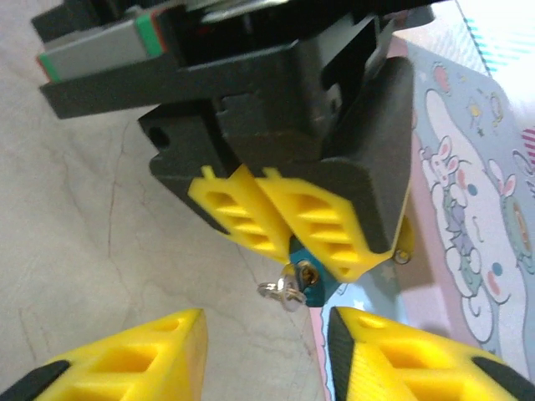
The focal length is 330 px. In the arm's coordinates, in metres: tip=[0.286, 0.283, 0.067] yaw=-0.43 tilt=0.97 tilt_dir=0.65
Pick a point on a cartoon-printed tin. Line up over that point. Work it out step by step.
Cartoon-printed tin: pixel (468, 209)
Spot straight below the gripper: (190, 325)
Offset right in the image ≈ 0.090 m
Offset up in the image ≈ 0.046 m
Image right, in the arm's axes = (cos(yaw), sin(yaw)) = (cos(-0.43), sin(-0.43)) = (0.909, -0.417)
Image up, in the arm's axes = (-sin(yaw), cos(yaw)) = (0.417, 0.909)
Move = offset right * image right + offset up * image up = 0.090 * (0.909, -0.417) + 0.046 * (0.417, 0.909) = (0.101, 0.004) m
New position = tip + move = (0.286, 0.283) + (0.101, 0.004) = (0.387, 0.287) m
Distance to move = sqrt(0.101^2 + 0.004^2) = 0.101 m
Lined up before moving (within 0.02 m)? 0.101 >= 0.02, so no
